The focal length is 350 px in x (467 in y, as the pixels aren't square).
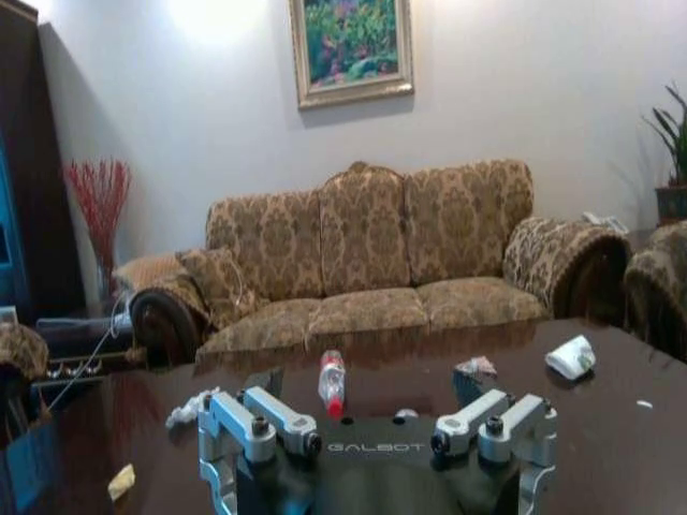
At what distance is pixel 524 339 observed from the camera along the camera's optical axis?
1.05 m

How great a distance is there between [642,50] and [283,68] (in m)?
2.35

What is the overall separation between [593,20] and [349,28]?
1581mm

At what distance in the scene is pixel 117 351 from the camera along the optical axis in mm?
1766

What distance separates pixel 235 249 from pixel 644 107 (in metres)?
2.75

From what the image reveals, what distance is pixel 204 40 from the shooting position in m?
2.42

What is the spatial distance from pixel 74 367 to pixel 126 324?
0.34 metres

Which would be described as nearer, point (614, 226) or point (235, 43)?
point (614, 226)

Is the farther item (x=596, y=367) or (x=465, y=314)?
(x=465, y=314)

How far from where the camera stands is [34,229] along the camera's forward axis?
2.30 m

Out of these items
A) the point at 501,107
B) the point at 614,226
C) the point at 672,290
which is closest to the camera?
the point at 672,290

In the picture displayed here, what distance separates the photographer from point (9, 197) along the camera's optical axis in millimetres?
2168

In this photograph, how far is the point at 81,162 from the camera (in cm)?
256.0

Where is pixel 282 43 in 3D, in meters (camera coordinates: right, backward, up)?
(-0.431, -2.384, 1.132)

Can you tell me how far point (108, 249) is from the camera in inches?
95.37

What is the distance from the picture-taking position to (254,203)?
7.279 ft

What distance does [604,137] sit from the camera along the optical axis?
2285mm

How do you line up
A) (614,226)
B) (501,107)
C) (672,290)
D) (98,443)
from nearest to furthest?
1. (98,443)
2. (672,290)
3. (614,226)
4. (501,107)

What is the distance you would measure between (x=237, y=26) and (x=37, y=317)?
1.98m

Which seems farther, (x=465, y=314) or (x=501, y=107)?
(x=501, y=107)

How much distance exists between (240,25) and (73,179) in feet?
4.54

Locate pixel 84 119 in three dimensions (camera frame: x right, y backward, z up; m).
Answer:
(-1.919, -2.530, 0.786)

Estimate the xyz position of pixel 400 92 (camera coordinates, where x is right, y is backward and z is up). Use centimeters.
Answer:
(37.9, -236.8, 87.0)
